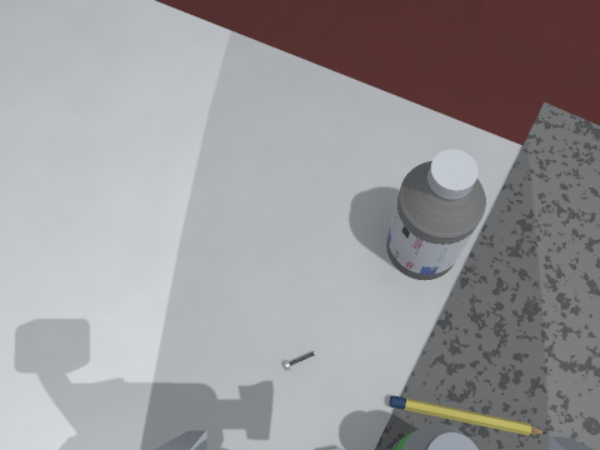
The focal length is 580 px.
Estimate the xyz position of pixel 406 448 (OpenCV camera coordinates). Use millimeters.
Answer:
(63, 132, 339)

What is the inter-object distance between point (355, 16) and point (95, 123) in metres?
1.058

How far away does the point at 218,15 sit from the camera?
1.472m

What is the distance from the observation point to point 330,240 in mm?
491

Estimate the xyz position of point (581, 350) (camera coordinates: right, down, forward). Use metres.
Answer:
(0.220, 0.098, 0.443)

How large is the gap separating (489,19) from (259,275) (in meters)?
1.221

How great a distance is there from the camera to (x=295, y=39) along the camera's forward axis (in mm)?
1433

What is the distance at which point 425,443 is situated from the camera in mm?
326

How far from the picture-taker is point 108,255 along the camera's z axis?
1.618 feet

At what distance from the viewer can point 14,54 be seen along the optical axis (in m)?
0.583

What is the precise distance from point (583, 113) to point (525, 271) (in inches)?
39.95

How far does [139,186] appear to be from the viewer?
1.701 feet

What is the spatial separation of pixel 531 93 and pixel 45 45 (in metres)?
1.110

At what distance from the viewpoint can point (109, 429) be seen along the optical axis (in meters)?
0.437

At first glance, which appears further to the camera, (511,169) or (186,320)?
(511,169)
